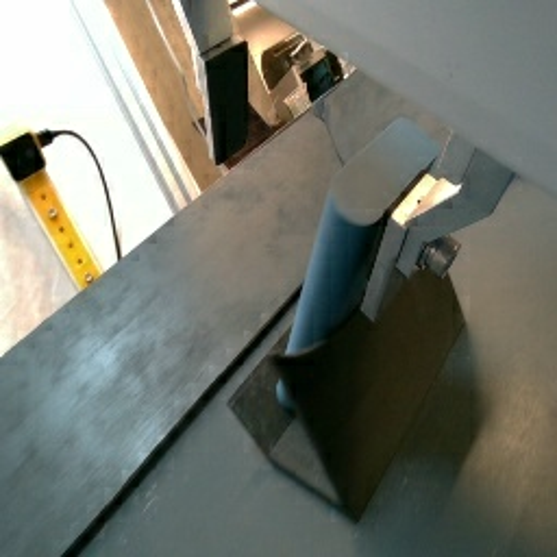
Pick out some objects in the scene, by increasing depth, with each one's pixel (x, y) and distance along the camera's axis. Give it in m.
blue plastic part: [355, 212], 0.110 m
yellow power strip: [40, 190], 0.461 m

